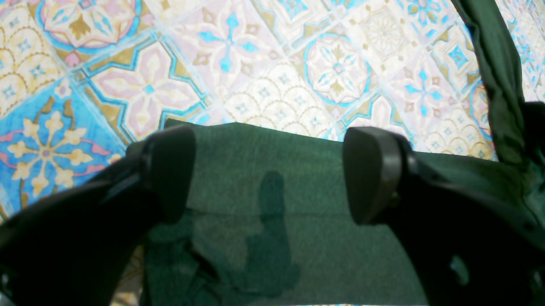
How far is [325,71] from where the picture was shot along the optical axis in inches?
10.23

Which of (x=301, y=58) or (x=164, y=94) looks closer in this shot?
(x=164, y=94)

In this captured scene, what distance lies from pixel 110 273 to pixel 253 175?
15.3 centimetres

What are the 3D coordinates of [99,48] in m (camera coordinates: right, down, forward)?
(-0.154, -0.093, 0.199)

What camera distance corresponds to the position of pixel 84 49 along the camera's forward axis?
0.641 feet

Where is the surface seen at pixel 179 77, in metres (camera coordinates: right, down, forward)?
(-0.090, -0.073, 0.216)

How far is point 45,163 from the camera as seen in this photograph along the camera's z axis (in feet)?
0.587

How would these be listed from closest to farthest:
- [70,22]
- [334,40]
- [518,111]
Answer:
[70,22], [334,40], [518,111]

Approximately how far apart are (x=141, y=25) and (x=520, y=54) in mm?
548

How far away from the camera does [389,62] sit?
286 millimetres

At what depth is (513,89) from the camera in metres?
0.333

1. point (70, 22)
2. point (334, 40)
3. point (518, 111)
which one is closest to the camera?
point (70, 22)

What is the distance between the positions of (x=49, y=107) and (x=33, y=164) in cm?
4.7

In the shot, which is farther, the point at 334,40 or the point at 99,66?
the point at 334,40

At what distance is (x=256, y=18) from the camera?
24.4 centimetres

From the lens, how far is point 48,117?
0.600 ft

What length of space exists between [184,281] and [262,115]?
162 mm

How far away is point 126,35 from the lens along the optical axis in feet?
0.677

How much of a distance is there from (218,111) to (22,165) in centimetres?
15.6

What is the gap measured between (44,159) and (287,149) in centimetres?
19.9

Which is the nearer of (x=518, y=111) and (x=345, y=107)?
(x=345, y=107)

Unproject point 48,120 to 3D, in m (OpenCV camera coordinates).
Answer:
(-0.183, -0.028, 0.183)

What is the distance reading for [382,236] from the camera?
241 millimetres
